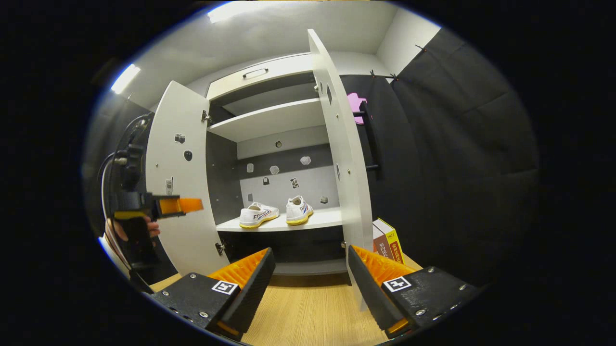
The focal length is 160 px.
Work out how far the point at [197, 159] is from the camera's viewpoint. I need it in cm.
45.7 cm
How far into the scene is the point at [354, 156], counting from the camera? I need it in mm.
201 mm
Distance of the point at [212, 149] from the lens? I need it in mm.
574 mm
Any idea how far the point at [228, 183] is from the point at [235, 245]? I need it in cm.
33.8 cm
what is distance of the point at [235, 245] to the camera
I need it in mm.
573 mm
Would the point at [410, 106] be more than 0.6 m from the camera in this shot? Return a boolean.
True
